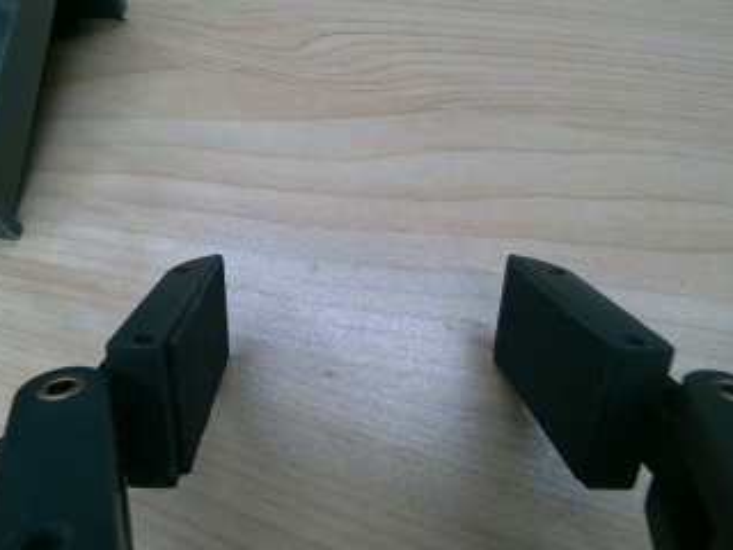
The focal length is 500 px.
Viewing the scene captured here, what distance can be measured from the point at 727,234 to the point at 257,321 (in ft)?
0.371

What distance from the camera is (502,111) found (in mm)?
144

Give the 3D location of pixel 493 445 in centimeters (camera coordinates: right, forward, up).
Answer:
(2.4, 9.9, -3.3)

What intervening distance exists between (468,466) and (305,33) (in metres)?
0.136

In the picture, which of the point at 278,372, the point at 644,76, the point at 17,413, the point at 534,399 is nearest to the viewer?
the point at 17,413

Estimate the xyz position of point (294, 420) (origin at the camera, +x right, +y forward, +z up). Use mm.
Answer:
(-15, 99, -29)

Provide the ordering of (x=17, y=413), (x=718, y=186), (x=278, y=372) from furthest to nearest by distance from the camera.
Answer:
(x=718, y=186)
(x=278, y=372)
(x=17, y=413)

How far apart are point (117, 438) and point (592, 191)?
4.75 inches

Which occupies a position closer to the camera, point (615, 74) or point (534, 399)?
point (534, 399)

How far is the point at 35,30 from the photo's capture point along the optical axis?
0.125 meters

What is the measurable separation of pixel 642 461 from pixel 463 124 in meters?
0.098

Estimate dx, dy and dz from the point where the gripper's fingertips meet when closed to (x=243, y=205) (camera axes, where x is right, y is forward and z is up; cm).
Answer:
(-3.0, 1.1, 2.4)

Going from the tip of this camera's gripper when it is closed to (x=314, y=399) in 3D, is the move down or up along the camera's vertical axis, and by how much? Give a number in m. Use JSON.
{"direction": "down", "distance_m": 0.019}

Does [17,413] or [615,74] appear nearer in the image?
[17,413]

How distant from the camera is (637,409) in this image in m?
0.069

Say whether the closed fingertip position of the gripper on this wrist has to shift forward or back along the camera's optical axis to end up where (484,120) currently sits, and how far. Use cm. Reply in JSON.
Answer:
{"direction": "forward", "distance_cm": 2.9}

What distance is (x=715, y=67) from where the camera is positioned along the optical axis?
0.157 m

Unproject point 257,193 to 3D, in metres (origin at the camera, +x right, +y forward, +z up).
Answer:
(-0.028, 0.126, 0.021)

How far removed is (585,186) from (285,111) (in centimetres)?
8.3

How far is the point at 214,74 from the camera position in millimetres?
148

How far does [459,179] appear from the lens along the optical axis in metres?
0.131

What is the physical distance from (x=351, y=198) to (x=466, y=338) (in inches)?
1.76

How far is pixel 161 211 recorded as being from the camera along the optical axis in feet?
0.400

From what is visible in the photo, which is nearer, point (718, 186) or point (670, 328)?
point (670, 328)

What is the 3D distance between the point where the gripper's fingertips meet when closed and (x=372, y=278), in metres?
0.007

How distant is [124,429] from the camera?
0.064m

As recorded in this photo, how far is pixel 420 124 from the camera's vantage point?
140 millimetres
